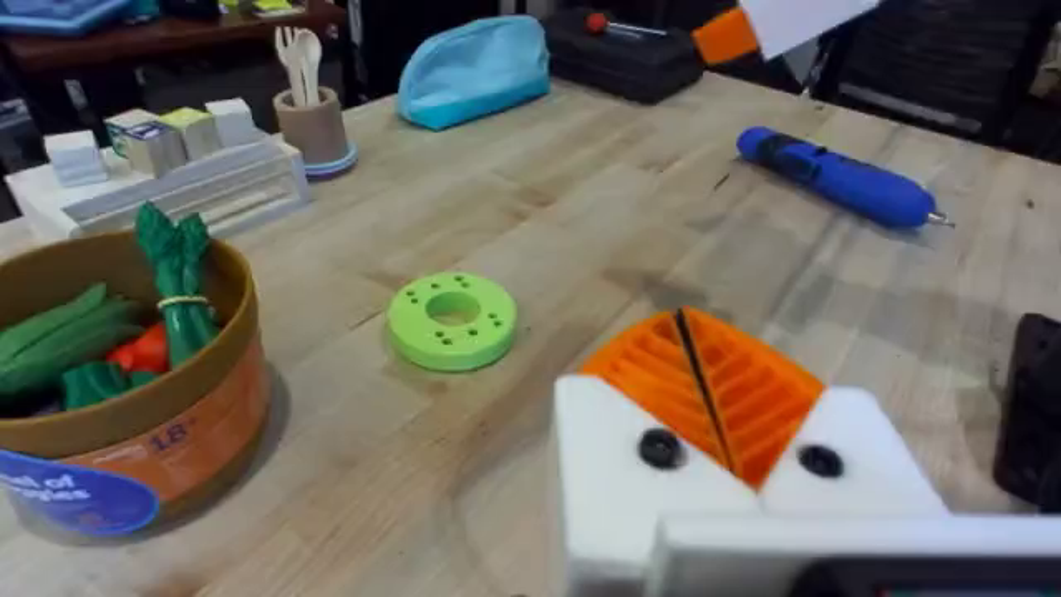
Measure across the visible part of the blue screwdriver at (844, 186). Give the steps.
Real span ≈ 4.1 cm
Edges: (837, 203), (855, 162)
Apparent span = √((855 - 837)² + (203 - 162)²) = 45 px
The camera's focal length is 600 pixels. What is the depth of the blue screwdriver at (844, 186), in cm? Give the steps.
Depth = focal length · real span / apparent span = 600 · 4.1 / 45 = 54.7 cm
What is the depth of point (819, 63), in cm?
168.3
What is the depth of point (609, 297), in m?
0.468
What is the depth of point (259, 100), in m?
2.509
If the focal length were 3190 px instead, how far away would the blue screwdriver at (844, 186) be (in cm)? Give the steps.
Depth = focal length · real span / apparent span = 3190 · 4.1 / 45 = 290.6 cm
